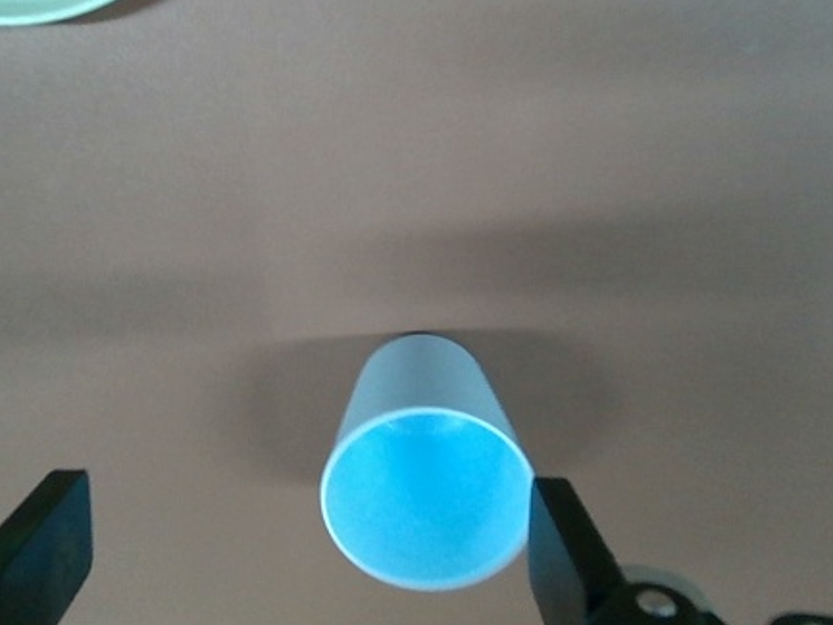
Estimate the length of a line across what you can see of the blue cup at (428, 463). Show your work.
Real size ~ 7.5 cm
Edges: (324, 516), (508, 424)
Size in pixels = sqrt((508 - 324)**2 + (516 - 424)**2) = 206 px
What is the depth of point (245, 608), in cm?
39.3
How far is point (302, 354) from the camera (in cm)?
34.4
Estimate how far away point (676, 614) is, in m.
0.101
